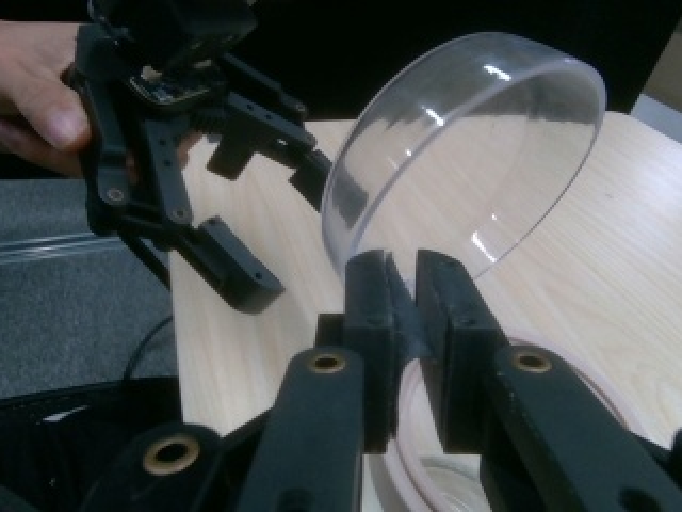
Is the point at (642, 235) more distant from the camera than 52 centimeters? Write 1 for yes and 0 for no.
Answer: 0
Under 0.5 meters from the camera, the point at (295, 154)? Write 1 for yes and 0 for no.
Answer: 1
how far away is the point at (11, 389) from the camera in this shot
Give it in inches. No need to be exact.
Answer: Close to 38 inches.
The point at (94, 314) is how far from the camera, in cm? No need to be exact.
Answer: Roughly 113 centimeters from the viewpoint.
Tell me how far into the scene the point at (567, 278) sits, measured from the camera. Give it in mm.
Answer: That's 328 millimeters.
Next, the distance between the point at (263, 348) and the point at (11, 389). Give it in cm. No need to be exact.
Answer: Around 97 centimeters.
